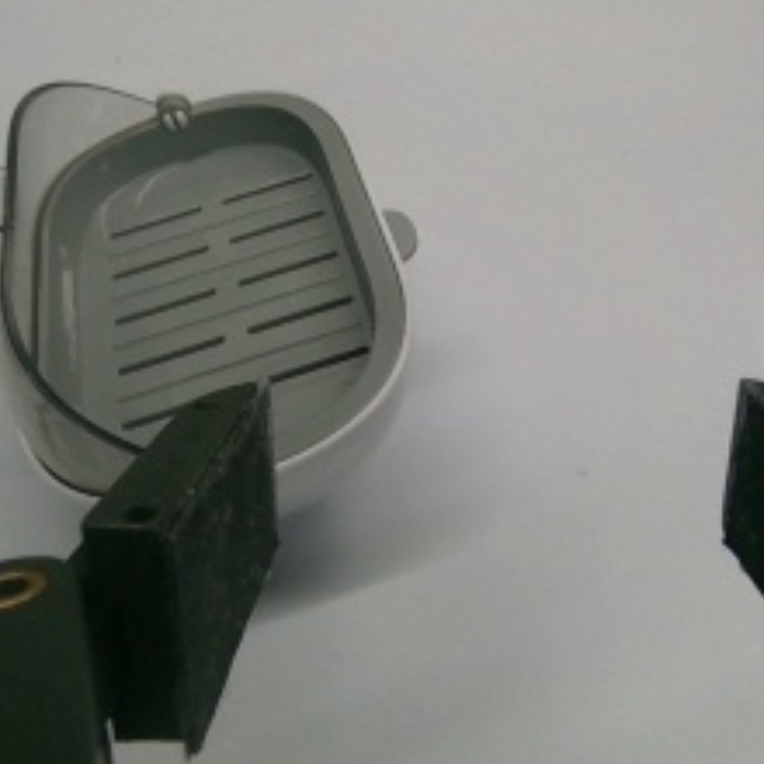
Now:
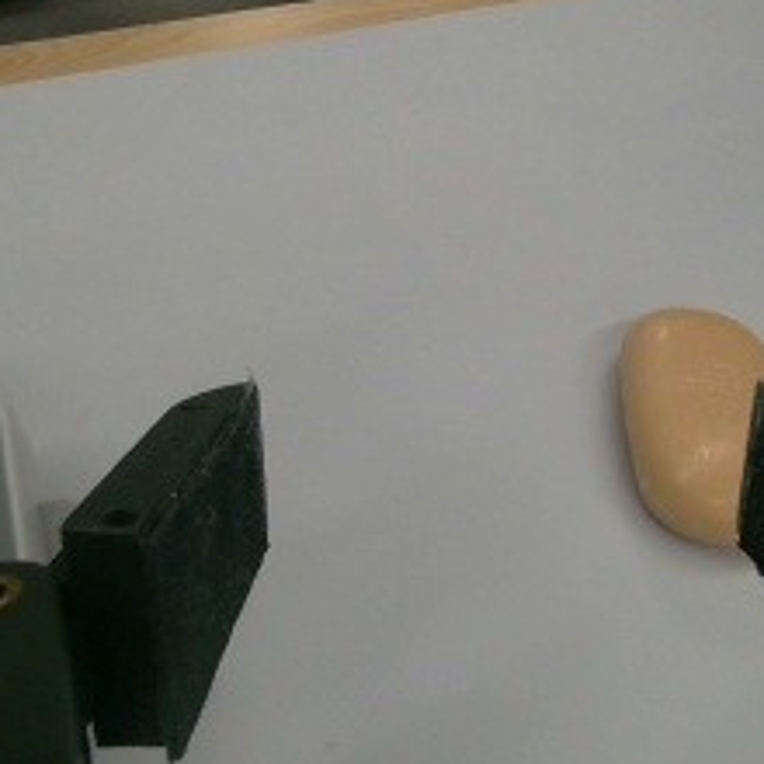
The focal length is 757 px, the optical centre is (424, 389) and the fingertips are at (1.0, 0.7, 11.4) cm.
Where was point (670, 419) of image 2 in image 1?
out of view
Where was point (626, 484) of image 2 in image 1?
out of view
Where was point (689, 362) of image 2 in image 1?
out of view
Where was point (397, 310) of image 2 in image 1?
[614, 160]
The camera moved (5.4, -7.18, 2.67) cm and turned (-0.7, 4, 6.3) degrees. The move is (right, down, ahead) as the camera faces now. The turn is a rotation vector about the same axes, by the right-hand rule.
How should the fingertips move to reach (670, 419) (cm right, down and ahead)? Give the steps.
Match in image 1: out of view, so can't triangulate
Depth ≈ 23.6 cm
Right of the camera = (x − centre x) × depth / focal length = (670 − 424) × 23.6 / 757 = 7.7 cm
Down from the camera = (y − centre y) × depth / focal length = (419 − 389) × 23.6 / 757 = 0.9 cm
Offset = (right, down, depth) − fingertips = (7.7, 0.9, 23.6) − (1.0, 0.7, 11.4) = (6.7, 0.2, 12.2) cm
Would the fingertips close on that exact spot? no
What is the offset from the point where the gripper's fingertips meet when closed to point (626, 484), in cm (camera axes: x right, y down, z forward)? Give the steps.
Match in image 1: out of view, so can't triangulate
Depth ≈ 24.7 cm
Right of the camera = (x − centre x) × depth / focal length = (626 − 424) × 24.7 / 757 = 6.6 cm
Down from the camera = (y − centre y) × depth / focal length = (484 − 389) × 24.7 / 757 = 3.1 cm
Offset = (right, down, depth) − fingertips = (6.6, 3.1, 24.7) − (1.0, 0.7, 11.4) = (5.6, 2.4, 13.3) cm
Would the fingertips close on that exact spot? no
